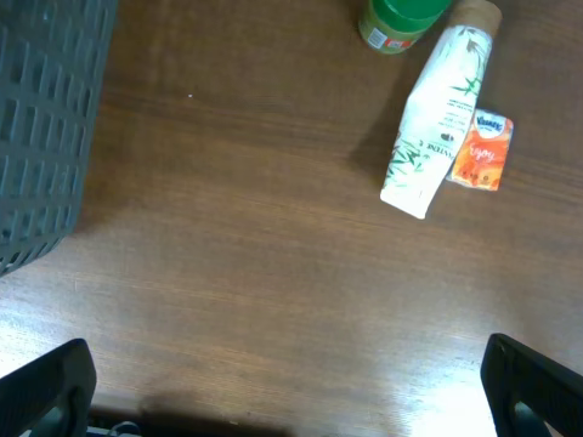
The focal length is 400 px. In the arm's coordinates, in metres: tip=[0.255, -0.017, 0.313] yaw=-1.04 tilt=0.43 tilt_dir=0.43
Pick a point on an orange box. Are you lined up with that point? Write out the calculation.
Orange box: pixel (477, 168)
Spot straight below the gripper: (277, 243)
Offset right in the picture: about 0.203 m
Offset up in the picture: about 0.081 m
Picture right, in the arm's axes = (cos(yaw), sin(yaw)) = (cos(-1.04), sin(-1.04)) = (0.506, -0.862)
Picture up, in the arm's axes = (-sin(yaw), cos(yaw)) = (0.862, 0.506)
Move = offset right * picture right + offset up * picture up = 0.203 * (0.506, -0.862) + 0.081 * (0.862, 0.506) = (0.173, -0.134) m
Goal = tip + move = (0.255, -0.017) + (0.173, -0.134) = (0.428, -0.151) m
Length of the move = sqrt(0.173^2 + (-0.134)^2) = 0.219 m
Lined up (within 0.02 m)? 0.219 >= 0.02, so no
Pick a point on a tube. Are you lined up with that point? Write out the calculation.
Tube: pixel (440, 108)
Spot straight below the gripper: (277, 243)
Offset right in the picture: about 0.159 m
Offset up in the picture: about 0.137 m
Picture right, in the arm's axes = (cos(yaw), sin(yaw)) = (cos(-1.04), sin(-1.04)) = (0.506, -0.862)
Picture up, in the arm's axes = (-sin(yaw), cos(yaw)) = (0.862, 0.506)
Move = offset right * picture right + offset up * picture up = 0.159 * (0.506, -0.862) + 0.137 * (0.862, 0.506) = (0.199, -0.068) m
Goal = tip + move = (0.255, -0.017) + (0.199, -0.068) = (0.454, -0.085) m
Length of the move = sqrt(0.199^2 + (-0.068)^2) = 0.210 m
Lined up (within 0.02 m)? 0.210 >= 0.02, so no
